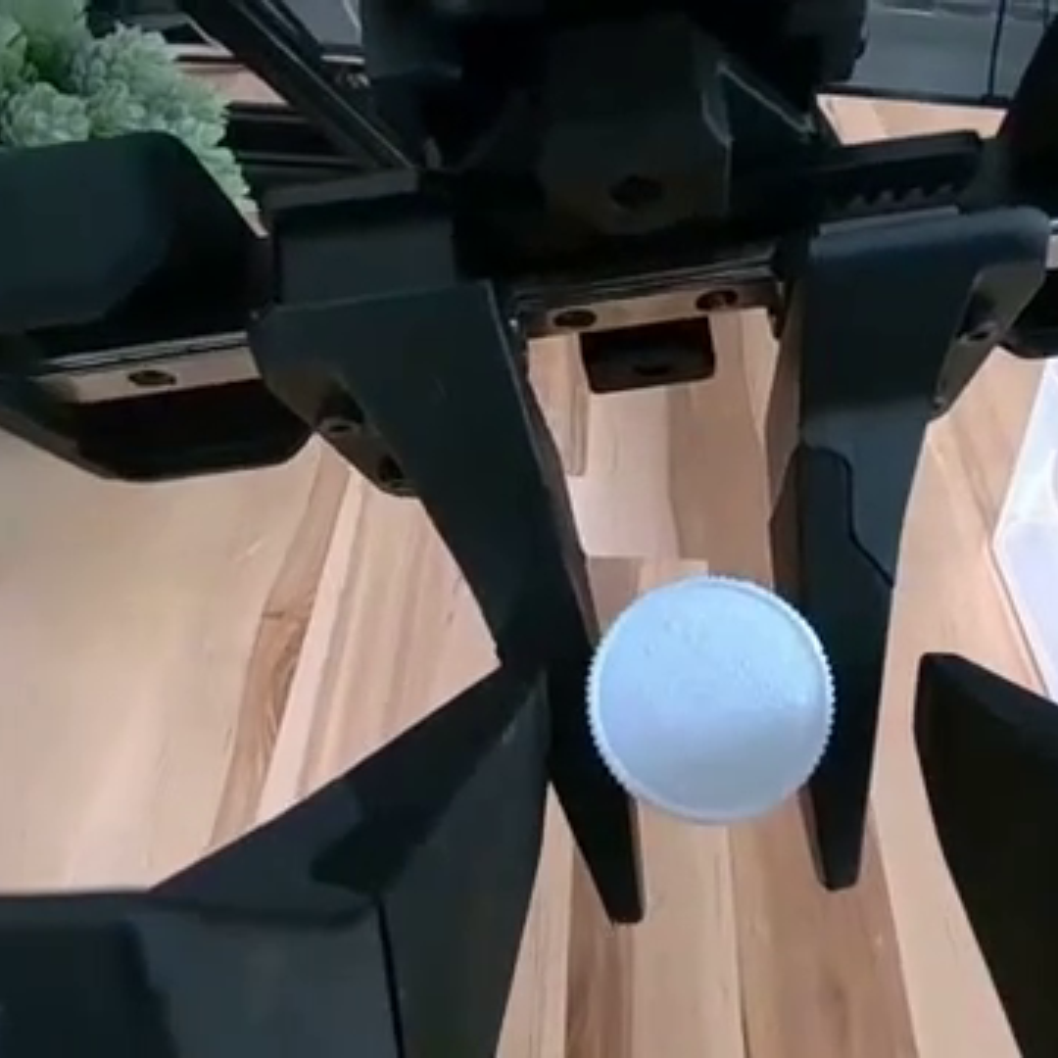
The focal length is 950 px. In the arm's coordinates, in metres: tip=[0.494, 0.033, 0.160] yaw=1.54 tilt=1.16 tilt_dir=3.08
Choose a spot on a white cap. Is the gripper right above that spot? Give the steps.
White cap: pixel (712, 680)
Going straight down, the gripper lands at: (755, 689)
Offset right in the image ≈ -0.006 m
Offset up in the image ≈ -0.002 m
Image right, in the arm's axes = (cos(yaw), sin(yaw)) = (cos(1.54), sin(1.54)) = (0.031, 1.000)
Image up, in the arm's axes = (-sin(yaw), cos(yaw)) = (-1.000, 0.031)
Move = offset right × image right + offset up × image up = -0.006 × (0.031, 1.000) + (-0.002) × (-1.000, 0.031) = (0.002, -0.006) m
Goal = tip + move = (0.494, 0.033) + (0.002, -0.006) = (0.496, 0.027) m
Distance to move = √(0.002² + (-0.006)²) = 0.006 m
Lined up (within 0.02 m)? 0.006 < 0.02, so yes
